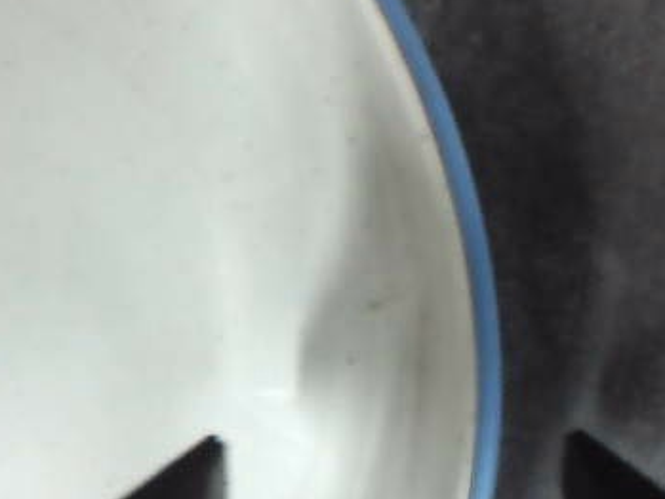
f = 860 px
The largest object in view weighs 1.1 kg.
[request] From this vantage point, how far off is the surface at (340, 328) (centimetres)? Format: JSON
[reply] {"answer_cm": 14.1}
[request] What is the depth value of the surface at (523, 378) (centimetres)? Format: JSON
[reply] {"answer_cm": 13.6}
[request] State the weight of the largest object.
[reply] 1.1 kg
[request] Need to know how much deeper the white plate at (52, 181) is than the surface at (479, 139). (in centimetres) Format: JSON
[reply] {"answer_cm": 2.5}
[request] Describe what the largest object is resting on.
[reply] The white dish is on a dark grey surface.
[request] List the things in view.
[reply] white dish with coloured rim, dark surface, two dark gripper tips
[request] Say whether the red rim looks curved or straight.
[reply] curved, but the rim is blue, not red
